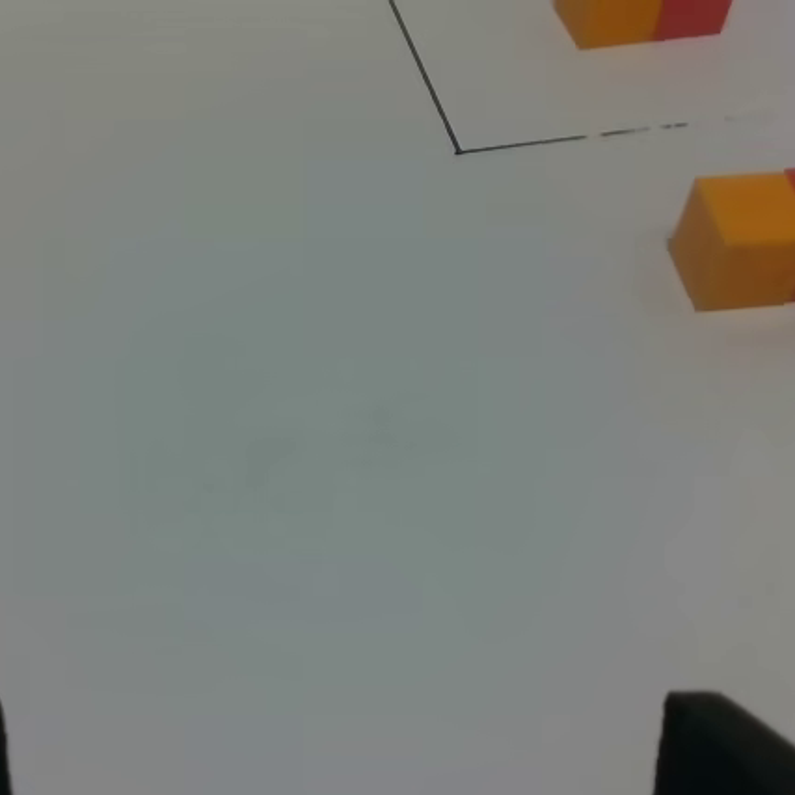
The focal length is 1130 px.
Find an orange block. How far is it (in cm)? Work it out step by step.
Pixel: (743, 246)
Endpoints: (739, 175), (750, 307)
Span in the image = √((750 - 739)² + (307 - 175)²) = 132 px
True span ≈ 5.2 cm
Distance = focal length × true span / span in the image = 1130 × 5.2 / 132 = 44.5 cm
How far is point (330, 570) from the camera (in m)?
0.373
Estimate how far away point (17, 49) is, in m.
0.549
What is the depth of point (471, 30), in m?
0.571
